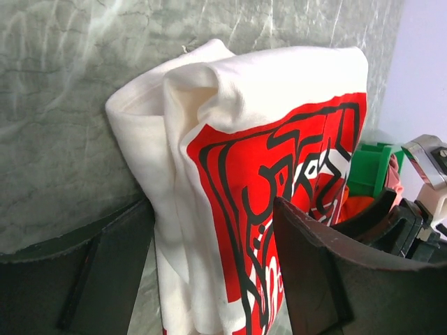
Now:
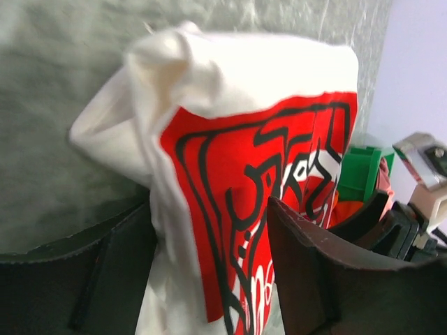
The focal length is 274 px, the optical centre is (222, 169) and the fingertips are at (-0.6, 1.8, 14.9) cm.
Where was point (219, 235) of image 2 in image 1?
[237, 229]
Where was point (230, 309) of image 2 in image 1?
[247, 292]
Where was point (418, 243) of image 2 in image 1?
[422, 235]
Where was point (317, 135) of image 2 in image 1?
[327, 136]
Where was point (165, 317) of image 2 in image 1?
[190, 297]
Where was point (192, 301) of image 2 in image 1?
[214, 284]
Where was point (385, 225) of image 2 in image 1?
[391, 219]
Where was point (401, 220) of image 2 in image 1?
[406, 215]
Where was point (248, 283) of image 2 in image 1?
[262, 272]
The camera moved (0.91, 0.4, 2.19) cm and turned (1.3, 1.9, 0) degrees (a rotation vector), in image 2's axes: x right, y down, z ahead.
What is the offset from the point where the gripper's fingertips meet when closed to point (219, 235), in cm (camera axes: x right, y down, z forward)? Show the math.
Match in image 1: (237, 229)
Lens distortion: small
Corrected for the turn = (237, 229) rotated by (-1.3, -1.9, 0) degrees = (228, 235)
Parallax in x = 228 - 219 = 9 px, too small to triangulate
Depth by eye ≈ 14.7 cm
Right of the camera = (x - centre x) × depth / focal length = (219 - 222) × 14.7 / 274 = -0.2 cm
Down from the camera = (y - centre y) × depth / focal length = (235 - 169) × 14.7 / 274 = 3.5 cm
Offset = (right, down, depth) - fingertips = (-0.2, 3.5, 14.7) - (-0.6, 1.8, 14.9) = (0.4, 1.7, -0.2) cm
Between the fingers? yes
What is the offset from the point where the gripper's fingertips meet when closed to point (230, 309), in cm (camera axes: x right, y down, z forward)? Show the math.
Match in image 1: (247, 292)
Lens distortion: too large to triangulate
Depth by eye ≈ 15.8 cm
Right of the camera = (x - centre x) × depth / focal length = (230 - 222) × 15.8 / 274 = 0.5 cm
Down from the camera = (y - centre y) × depth / focal length = (309 - 169) × 15.8 / 274 = 8.1 cm
Offset = (right, down, depth) - fingertips = (0.5, 8.1, 15.8) - (-0.6, 1.8, 14.9) = (1.1, 6.3, 0.9) cm
Between the fingers? no
